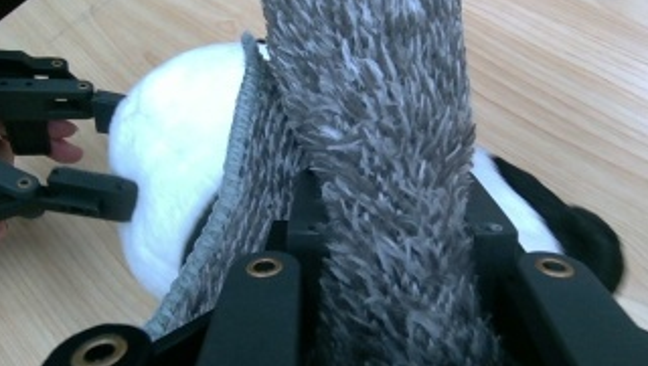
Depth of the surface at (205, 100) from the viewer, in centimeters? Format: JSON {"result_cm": 19.4}
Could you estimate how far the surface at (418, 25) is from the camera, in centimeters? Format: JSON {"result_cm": 8.1}
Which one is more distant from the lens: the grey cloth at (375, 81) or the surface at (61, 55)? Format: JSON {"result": "surface at (61, 55)"}
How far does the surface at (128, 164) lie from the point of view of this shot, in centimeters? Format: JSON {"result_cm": 20.3}
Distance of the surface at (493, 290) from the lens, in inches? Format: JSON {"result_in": 3.0}
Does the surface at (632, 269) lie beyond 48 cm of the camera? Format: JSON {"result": false}
